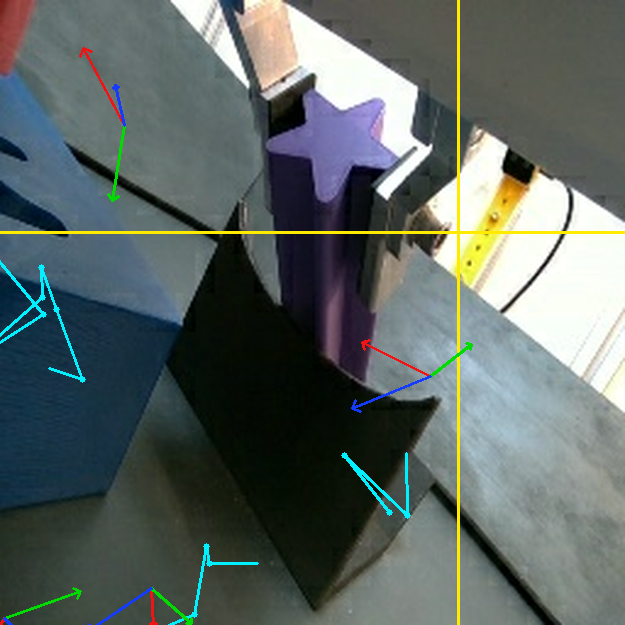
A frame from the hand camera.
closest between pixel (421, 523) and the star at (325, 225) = star at (325, 225)
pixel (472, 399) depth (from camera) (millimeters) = 382
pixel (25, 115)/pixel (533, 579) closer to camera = pixel (25, 115)
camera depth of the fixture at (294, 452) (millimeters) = 156
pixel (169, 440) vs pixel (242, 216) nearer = pixel (169, 440)
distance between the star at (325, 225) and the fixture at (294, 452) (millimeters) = 76
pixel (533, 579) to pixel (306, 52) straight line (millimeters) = 782
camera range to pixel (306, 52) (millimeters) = 801
